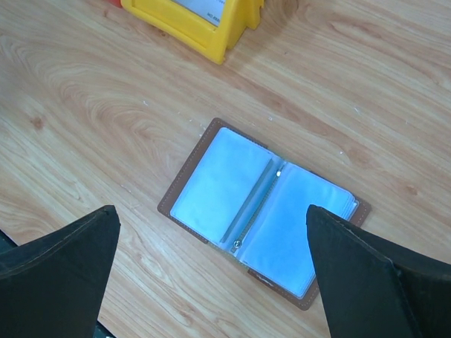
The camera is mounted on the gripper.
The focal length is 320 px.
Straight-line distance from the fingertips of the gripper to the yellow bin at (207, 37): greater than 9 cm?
Yes.
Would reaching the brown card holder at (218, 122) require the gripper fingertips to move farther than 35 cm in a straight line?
No.
